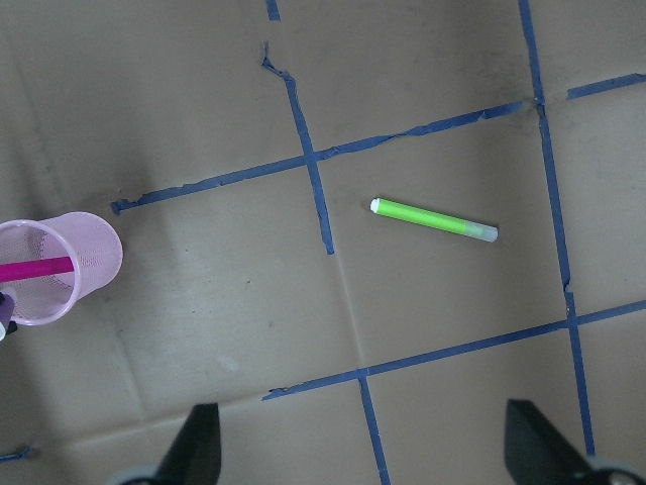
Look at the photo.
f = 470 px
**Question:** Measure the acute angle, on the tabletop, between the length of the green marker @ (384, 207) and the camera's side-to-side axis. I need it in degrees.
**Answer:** 14°.

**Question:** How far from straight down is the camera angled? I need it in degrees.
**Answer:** 10°.

